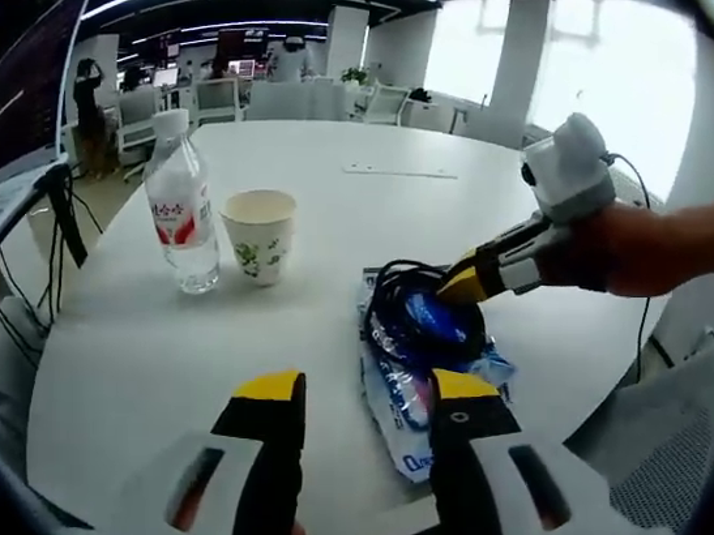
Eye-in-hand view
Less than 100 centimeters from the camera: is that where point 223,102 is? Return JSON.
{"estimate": false}
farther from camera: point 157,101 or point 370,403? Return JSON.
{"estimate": "point 157,101"}
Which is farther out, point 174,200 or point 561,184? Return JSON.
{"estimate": "point 174,200"}
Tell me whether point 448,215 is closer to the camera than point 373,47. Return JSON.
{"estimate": true}
